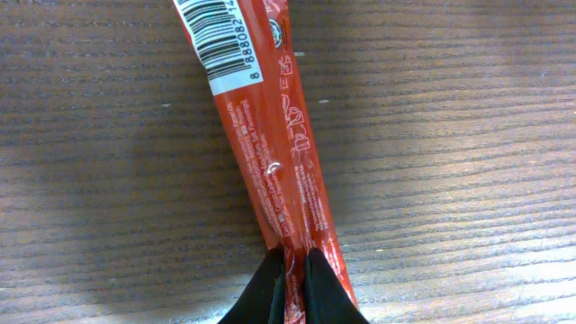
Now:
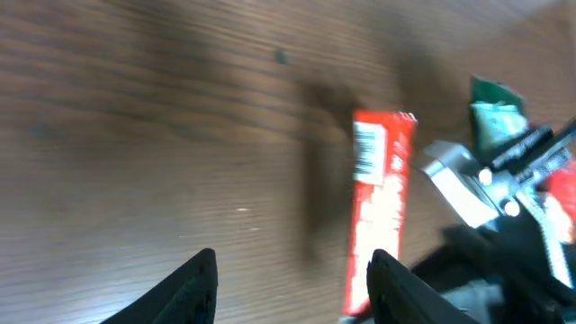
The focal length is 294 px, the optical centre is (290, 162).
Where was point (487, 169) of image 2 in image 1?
moved
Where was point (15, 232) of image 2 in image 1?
out of view
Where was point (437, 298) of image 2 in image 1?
on the gripper
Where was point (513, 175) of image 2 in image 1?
moved
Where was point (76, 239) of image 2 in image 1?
out of view
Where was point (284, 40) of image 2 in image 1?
out of view
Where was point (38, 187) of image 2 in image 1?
out of view
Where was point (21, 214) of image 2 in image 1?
out of view
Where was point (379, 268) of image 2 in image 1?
on the gripper
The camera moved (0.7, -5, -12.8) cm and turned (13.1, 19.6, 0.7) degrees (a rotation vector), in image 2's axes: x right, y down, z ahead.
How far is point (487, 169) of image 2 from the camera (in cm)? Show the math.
Match in image 1: it moved, so can't triangulate
Depth by eye ~ 14.1 cm
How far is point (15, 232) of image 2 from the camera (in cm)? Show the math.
Match in image 1: out of view, so can't triangulate
Depth by eye ~ 15.9 cm
